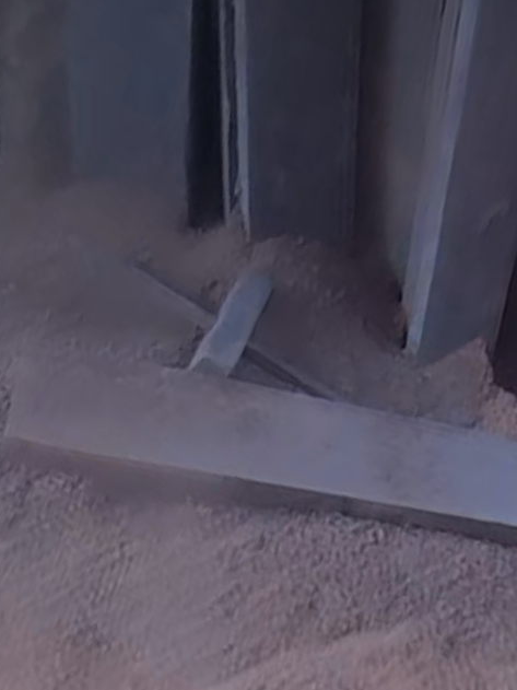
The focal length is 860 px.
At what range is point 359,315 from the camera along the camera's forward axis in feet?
3.270

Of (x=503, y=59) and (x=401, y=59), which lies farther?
(x=503, y=59)

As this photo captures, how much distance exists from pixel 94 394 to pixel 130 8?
382mm

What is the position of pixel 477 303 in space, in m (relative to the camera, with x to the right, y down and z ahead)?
(0.262, -0.050, 1.021)

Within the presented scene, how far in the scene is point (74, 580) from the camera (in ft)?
2.461

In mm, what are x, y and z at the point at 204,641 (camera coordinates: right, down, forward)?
(-45, 249, 728)

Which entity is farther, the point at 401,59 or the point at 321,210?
the point at 321,210

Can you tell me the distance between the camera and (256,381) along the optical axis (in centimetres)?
87.7

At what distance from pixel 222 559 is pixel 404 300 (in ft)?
1.455

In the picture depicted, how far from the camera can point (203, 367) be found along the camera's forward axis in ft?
2.691

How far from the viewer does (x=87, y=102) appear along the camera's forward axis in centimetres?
91.5

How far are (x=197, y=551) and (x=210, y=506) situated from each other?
0.146ft

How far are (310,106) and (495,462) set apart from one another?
41.9cm

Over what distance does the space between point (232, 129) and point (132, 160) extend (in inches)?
4.57

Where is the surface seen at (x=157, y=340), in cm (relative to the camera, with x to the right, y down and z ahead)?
(-10.2, -0.5, 87.6)

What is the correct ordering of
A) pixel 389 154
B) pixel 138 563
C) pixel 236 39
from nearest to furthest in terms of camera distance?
pixel 138 563 → pixel 236 39 → pixel 389 154

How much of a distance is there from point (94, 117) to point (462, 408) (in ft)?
1.732

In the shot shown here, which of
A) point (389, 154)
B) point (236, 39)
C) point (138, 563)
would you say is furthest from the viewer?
point (389, 154)

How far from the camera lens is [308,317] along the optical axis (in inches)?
36.98

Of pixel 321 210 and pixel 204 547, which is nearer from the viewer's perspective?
pixel 204 547

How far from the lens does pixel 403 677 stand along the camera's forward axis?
743 mm

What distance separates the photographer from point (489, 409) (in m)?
1.009

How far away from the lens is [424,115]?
0.924 m
